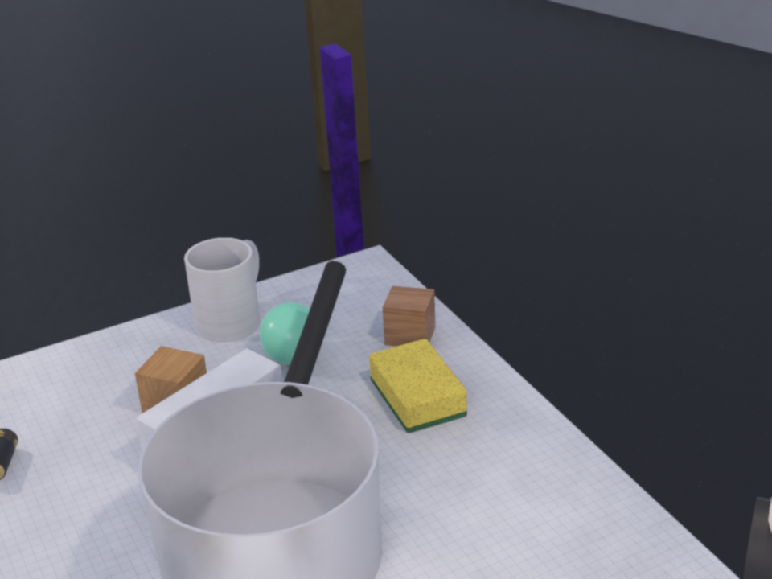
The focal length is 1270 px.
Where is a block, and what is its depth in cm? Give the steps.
Pixel: (167, 375)
Edges: (137, 388), (194, 353)
Size in pixels = sqrt((194 - 137)^2 + (388 - 353)^2) = 67 px
Actual size: about 6.7 cm
Depth = focal length * actual size / size in pixels = 1270 * 6.7 / 67 = 127.0 cm
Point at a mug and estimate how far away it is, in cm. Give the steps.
Pixel: (224, 290)
Edges: (221, 238), (224, 342)
Size in pixels = sqrt((224 - 221)^2 + (342 - 238)^2) = 104 px
Actual size: about 11.7 cm
Depth = focal length * actual size / size in pixels = 1270 * 11.7 / 104 = 142.9 cm
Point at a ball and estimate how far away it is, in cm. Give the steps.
Pixel: (282, 330)
Edges: (270, 357), (290, 302)
Size in pixels = sqrt((290 - 270)^2 + (357 - 302)^2) = 59 px
Actual size: about 6.1 cm
Depth = focal length * actual size / size in pixels = 1270 * 6.1 / 59 = 131.3 cm
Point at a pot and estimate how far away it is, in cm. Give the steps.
Pixel: (268, 476)
Edges: (158, 426), (367, 419)
Size in pixels = sqrt((367 - 158)^2 + (426 - 419)^2) = 209 px
Actual size: about 18.1 cm
Depth = focal length * actual size / size in pixels = 1270 * 18.1 / 209 = 110.0 cm
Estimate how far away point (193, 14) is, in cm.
454.0
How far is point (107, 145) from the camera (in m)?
3.64
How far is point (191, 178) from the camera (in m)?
3.43
